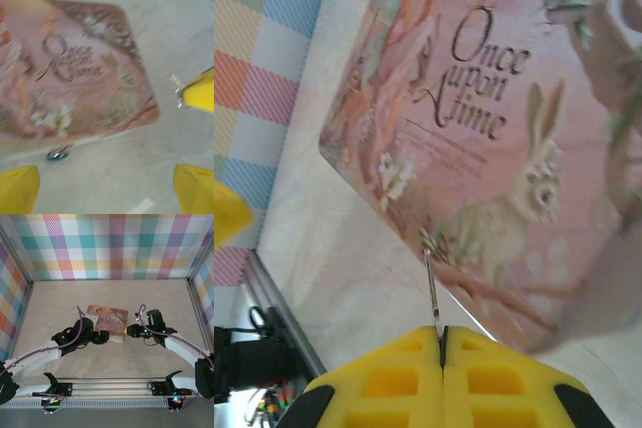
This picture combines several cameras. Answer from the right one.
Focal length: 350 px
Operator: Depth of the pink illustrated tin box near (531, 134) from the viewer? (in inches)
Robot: around 5.3 inches
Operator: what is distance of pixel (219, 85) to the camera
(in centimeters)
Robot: around 61.9 centimeters
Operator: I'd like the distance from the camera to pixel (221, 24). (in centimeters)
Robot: around 59.8 centimeters
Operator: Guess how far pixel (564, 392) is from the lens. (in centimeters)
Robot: around 6.0 centimeters
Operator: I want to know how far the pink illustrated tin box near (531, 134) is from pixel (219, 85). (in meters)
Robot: around 0.660 meters
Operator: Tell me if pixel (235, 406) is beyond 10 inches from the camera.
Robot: yes
